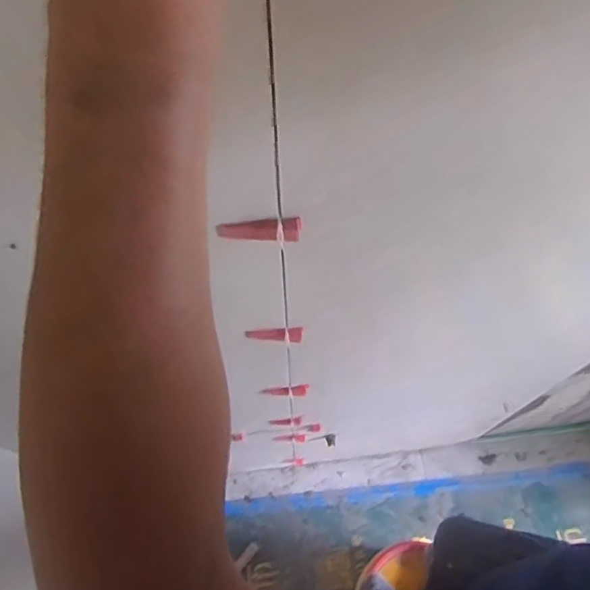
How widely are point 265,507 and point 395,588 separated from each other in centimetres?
52.2

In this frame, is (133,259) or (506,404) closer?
(133,259)

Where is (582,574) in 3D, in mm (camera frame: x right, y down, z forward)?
(218, 211, 407)

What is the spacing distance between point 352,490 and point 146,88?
1687 mm

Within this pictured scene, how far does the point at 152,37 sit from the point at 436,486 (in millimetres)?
1768

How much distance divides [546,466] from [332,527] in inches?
28.62

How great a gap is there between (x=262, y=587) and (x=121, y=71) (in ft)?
5.055

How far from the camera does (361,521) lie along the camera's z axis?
1617 millimetres

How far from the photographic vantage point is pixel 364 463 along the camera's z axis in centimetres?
171.3

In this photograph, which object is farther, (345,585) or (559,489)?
(559,489)

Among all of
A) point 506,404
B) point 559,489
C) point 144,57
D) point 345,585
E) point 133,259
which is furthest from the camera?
point 559,489

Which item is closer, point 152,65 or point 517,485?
point 152,65

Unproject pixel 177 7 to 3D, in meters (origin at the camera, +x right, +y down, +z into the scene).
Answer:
(-0.035, -0.085, 0.160)

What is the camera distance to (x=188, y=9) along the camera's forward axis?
162 mm

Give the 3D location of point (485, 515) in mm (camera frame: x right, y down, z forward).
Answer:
(578, 670, 1631)

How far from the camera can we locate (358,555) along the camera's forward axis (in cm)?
157.2

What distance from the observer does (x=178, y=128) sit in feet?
0.564

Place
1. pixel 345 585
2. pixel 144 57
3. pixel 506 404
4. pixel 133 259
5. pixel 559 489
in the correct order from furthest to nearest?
pixel 559 489 → pixel 345 585 → pixel 506 404 → pixel 133 259 → pixel 144 57

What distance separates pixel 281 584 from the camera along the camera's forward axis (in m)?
1.487

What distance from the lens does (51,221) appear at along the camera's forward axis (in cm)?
18.4

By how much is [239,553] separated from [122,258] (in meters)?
1.580

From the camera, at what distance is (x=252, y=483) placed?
5.546 feet

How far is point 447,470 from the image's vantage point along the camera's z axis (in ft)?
5.634
